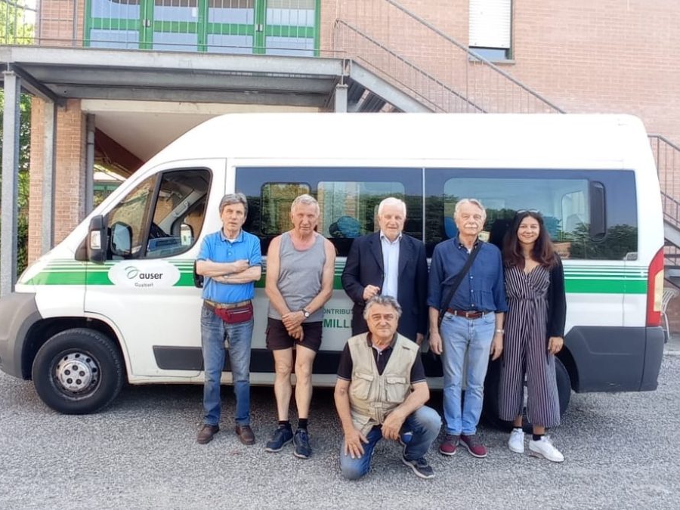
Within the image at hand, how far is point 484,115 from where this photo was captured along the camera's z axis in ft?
16.3

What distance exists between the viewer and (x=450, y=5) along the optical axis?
393 inches

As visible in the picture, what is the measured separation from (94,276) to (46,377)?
952 mm

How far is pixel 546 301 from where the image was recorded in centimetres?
424

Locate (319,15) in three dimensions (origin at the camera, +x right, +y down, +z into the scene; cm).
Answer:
(-34, -401, 970)

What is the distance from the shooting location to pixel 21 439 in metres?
4.42

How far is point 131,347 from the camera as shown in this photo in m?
4.85

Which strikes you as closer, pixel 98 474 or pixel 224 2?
pixel 98 474

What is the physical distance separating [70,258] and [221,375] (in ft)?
5.41

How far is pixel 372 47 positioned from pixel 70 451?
7669mm

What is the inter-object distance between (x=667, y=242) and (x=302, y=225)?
584 centimetres

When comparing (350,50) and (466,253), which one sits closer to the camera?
(466,253)

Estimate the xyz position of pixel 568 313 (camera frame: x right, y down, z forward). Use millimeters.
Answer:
(1844, 470, 4682)

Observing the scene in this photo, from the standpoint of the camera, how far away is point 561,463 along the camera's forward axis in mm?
4221

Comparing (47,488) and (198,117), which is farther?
(198,117)

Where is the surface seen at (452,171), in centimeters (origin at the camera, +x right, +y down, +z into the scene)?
(92, -69, 477)

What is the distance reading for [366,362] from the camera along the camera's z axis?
3791 millimetres

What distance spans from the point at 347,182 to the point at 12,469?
10.4ft

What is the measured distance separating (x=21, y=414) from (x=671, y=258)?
851 centimetres

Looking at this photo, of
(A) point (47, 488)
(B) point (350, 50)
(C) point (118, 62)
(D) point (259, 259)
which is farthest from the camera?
(B) point (350, 50)

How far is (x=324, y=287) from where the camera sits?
4.27m

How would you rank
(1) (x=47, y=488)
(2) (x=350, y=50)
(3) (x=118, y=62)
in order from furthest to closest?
(2) (x=350, y=50)
(3) (x=118, y=62)
(1) (x=47, y=488)

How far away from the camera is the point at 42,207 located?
936 centimetres
